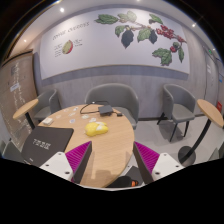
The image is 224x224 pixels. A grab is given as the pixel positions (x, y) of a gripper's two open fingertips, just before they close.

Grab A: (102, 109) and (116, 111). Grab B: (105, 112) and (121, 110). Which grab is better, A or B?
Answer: A

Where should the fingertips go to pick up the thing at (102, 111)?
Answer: [[97, 114], [113, 111]]

